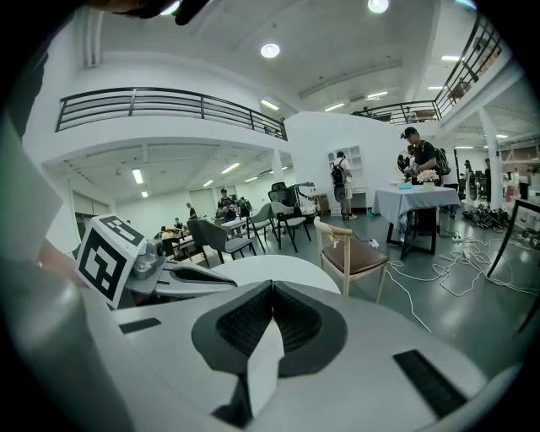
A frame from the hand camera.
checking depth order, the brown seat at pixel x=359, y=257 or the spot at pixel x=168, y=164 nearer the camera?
the brown seat at pixel x=359, y=257
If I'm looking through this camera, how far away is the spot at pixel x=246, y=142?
307 centimetres
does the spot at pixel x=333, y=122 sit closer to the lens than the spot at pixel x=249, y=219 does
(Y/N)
N
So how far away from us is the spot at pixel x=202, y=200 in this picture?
538 centimetres
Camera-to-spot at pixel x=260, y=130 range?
382 centimetres
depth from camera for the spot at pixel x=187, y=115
210 centimetres
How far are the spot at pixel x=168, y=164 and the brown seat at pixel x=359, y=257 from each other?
486 centimetres
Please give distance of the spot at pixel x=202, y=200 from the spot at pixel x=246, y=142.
360 centimetres
